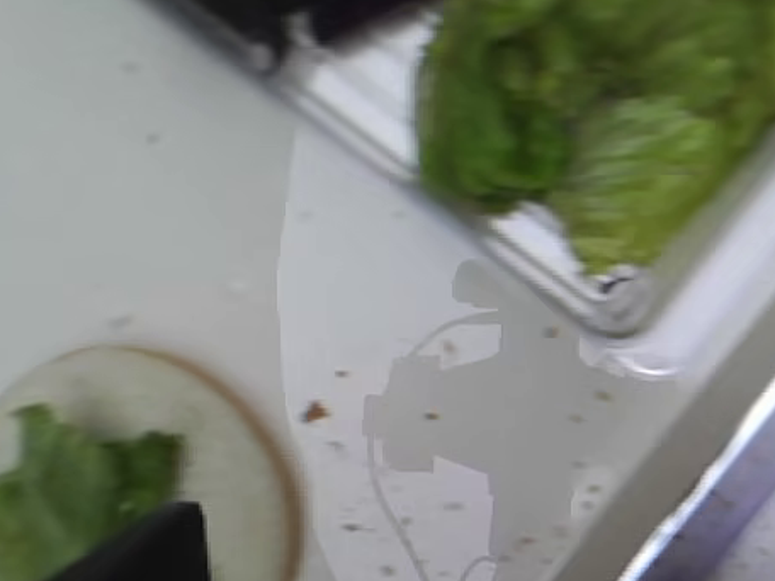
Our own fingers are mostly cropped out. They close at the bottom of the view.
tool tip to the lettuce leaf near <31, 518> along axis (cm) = 7.3
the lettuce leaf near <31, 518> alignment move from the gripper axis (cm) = 11.3 to the left, 4.0 down
